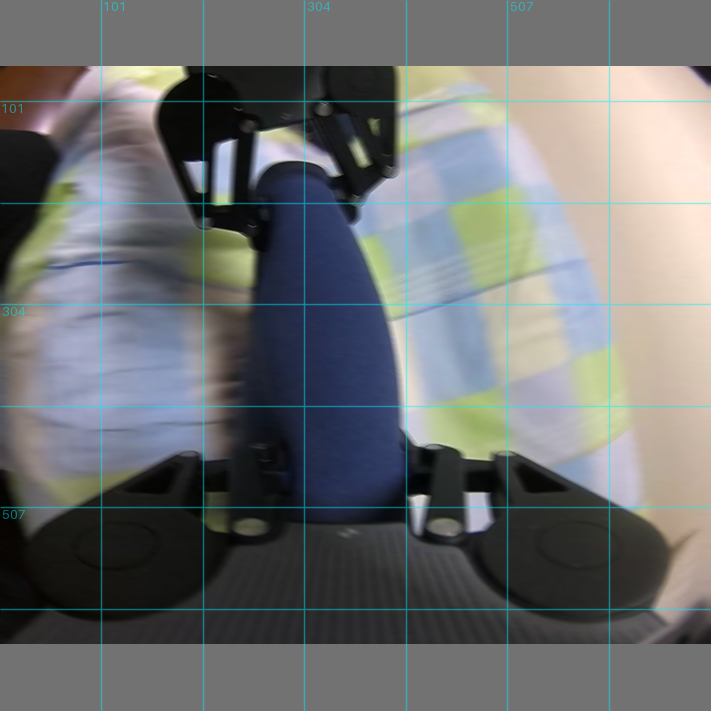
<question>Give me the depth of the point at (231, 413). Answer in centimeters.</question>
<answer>24.6 centimeters</answer>
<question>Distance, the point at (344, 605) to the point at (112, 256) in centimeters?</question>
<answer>26.2 centimeters</answer>
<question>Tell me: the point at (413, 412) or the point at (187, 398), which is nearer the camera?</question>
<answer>The point at (187, 398)</answer>
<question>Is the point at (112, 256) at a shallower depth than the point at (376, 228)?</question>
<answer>Yes</answer>
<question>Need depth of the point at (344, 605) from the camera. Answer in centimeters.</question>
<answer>4.0 centimeters</answer>
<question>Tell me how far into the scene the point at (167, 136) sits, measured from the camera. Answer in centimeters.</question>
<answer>14.7 centimeters</answer>
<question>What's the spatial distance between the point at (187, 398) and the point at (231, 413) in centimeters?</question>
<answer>3.9 centimeters</answer>
